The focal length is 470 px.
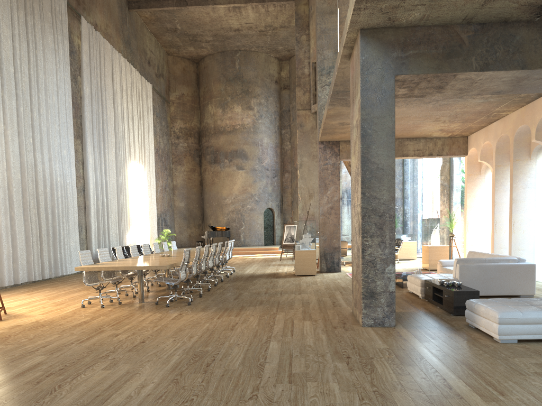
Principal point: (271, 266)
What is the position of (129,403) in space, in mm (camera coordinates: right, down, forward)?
(-1101, 1077, 3632)

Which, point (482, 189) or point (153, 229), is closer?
point (482, 189)

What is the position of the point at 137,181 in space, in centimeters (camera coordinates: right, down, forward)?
(-595, -377, 2079)

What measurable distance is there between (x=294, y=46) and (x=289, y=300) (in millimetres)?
21766

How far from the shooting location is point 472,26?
19.2 feet

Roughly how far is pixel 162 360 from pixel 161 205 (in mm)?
21372

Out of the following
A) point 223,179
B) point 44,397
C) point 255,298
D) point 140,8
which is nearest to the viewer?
point 44,397

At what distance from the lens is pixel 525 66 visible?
5.85 meters

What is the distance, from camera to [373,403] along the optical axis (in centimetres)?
352

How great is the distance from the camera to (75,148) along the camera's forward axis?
50.8 ft

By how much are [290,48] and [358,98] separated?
74.5 ft

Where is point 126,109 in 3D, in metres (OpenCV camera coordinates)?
(-6.14, -6.63, 19.72)

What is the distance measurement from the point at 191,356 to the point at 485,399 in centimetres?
287

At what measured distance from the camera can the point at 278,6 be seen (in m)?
21.4

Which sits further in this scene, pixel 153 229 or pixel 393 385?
pixel 153 229

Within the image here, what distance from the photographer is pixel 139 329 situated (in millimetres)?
6415

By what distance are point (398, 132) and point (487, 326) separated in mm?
8372

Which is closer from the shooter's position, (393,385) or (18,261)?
(393,385)

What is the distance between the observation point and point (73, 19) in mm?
15473

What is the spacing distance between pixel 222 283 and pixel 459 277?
5736 mm

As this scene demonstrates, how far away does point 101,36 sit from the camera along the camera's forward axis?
1735 cm

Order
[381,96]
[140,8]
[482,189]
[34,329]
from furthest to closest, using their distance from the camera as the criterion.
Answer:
[140,8] → [482,189] → [34,329] → [381,96]

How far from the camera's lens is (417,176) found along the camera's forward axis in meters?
28.2
